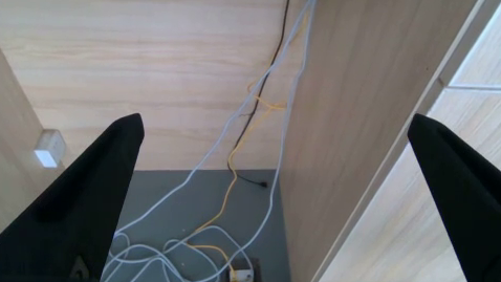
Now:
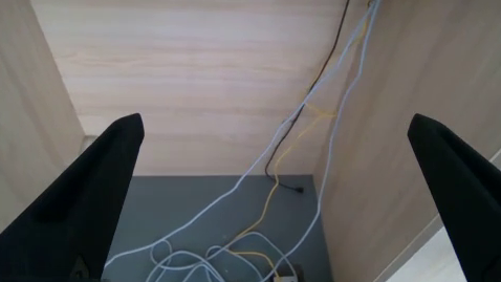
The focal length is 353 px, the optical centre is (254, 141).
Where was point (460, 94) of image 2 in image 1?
[373, 83]
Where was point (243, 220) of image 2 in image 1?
[203, 214]
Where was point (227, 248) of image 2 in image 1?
[185, 242]
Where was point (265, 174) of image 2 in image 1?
[228, 168]
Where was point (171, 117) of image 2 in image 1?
[127, 111]
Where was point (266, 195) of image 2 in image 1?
[226, 189]
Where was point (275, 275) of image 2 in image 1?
[229, 268]
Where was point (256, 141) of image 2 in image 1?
[216, 134]
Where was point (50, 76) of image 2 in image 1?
out of view
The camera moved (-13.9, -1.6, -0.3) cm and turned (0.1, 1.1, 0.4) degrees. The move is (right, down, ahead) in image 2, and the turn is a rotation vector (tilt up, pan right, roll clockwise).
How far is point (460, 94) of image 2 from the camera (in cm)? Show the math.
Same point in image 1: (373, 83)
Lens distortion: small
With the camera's turn undone = (373, 83) rotated by (-0.1, -1.1, -0.4) degrees = (365, 83)
Disparity in x = 365 − 460 = -95 px
Pixels from centre = 365 − 254 = 111 px
Depth = (focal length × move right − pixels from centre × move ahead) ÷ disparity = (353 × (-13.9) − 111 × (-0.3)) ÷ (-95) = (-4906.7 − (-33.3)) ÷ (-95) = -4873.4 ÷ (-95) = 51.3 cm
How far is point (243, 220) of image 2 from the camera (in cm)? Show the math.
Same point in image 1: (203, 214)
Lens distortion: small
With the camera's turn undone = (203, 214) rotated by (-0.1, -1.1, -0.4) degrees = (197, 215)
Disparity in x = 197 − 243 = -46 px
Pixels from centre = 197 − 254 = -57 px
Depth = (focal length × move right − pixels from centre × move ahead) ÷ disparity = (353 × (-13.9) − (-57) × (-0.3)) ÷ (-46) = (-4906.7 − 17.1) ÷ (-46) = -4923.8 ÷ (-46) = 107.0 cm
